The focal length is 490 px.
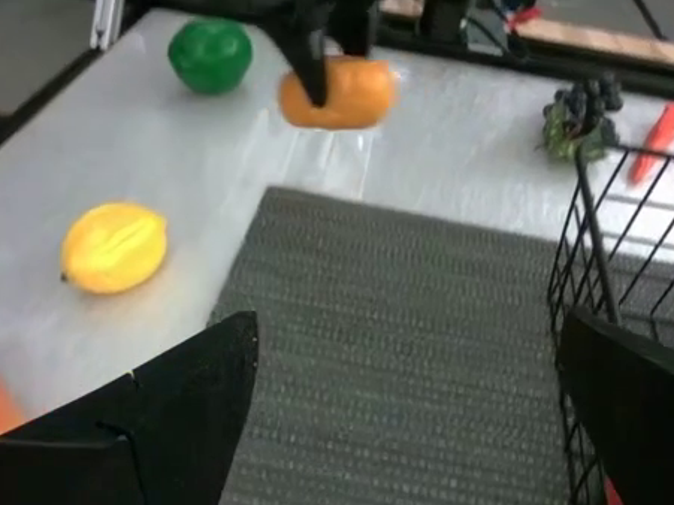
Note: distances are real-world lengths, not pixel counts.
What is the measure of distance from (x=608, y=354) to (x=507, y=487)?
0.724 ft

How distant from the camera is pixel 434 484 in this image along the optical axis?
26.4cm

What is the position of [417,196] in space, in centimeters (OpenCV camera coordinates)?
(7.2, -5.0, 42.1)

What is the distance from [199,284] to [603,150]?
1.248ft

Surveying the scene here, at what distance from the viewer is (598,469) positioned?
0.271 meters

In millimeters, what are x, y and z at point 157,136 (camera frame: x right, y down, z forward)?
(-163, -106, 451)

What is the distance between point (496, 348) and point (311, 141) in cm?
25.9

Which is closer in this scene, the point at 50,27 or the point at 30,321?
the point at 30,321

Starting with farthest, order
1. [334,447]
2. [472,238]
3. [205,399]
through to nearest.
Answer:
[472,238] → [334,447] → [205,399]

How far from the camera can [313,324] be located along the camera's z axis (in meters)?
0.327

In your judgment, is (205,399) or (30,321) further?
(30,321)

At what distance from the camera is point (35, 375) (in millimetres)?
294

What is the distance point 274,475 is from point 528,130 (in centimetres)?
42.4

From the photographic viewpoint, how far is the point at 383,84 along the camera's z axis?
0.345 metres

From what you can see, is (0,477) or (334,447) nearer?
(0,477)

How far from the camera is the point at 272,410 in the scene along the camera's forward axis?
28.7 centimetres

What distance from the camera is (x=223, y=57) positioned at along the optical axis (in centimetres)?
46.6

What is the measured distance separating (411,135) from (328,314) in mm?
234

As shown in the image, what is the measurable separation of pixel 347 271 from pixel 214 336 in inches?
10.67

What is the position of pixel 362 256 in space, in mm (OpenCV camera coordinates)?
(20, 3, 371)

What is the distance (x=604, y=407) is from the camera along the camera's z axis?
0.277 feet

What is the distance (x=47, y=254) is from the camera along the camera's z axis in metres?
0.353

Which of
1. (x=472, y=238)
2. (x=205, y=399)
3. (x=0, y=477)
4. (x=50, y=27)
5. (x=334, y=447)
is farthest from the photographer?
(x=50, y=27)
